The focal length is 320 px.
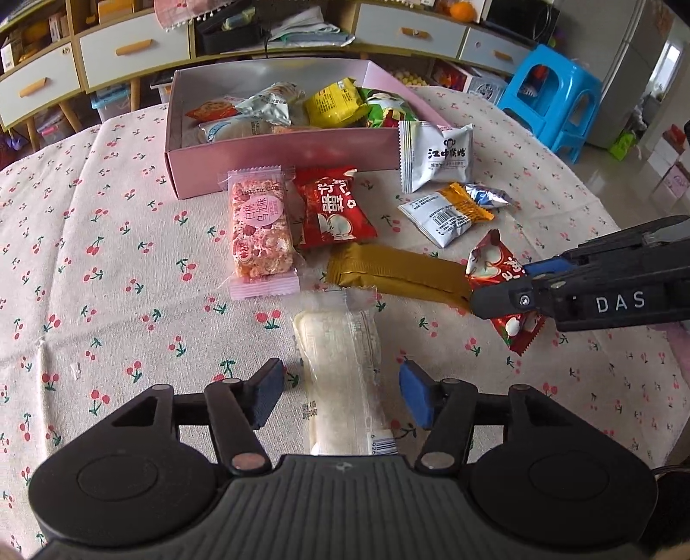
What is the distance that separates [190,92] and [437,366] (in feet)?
1.216

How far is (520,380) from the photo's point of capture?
178mm

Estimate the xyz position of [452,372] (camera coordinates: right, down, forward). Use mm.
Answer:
(64, 46, 176)

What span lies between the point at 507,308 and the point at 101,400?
22.2 centimetres

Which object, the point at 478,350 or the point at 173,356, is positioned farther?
the point at 478,350

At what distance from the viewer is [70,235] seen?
185mm

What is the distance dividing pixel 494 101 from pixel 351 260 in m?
1.515

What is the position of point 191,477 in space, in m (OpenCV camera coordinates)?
(-0.029, 0.036, 0.050)

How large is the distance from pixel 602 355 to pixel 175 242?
1.109 ft

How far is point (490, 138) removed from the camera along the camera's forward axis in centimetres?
35.8

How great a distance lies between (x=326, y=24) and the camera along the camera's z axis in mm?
819

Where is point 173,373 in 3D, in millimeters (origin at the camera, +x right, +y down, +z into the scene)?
(-90, 43, 151)

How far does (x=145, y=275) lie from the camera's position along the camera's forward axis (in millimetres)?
178

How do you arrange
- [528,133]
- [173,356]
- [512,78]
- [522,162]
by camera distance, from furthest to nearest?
1. [512,78]
2. [528,133]
3. [522,162]
4. [173,356]

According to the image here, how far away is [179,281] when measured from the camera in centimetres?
17.9

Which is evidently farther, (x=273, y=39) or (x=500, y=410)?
(x=273, y=39)

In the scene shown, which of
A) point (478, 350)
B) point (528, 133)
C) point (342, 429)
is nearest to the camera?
point (342, 429)

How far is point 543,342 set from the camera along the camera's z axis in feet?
0.644

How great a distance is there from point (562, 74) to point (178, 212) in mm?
1383

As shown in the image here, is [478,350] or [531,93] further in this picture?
[531,93]

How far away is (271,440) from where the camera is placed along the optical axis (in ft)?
0.462

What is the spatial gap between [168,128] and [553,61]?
1394 millimetres

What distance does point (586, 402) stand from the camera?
0.174 m
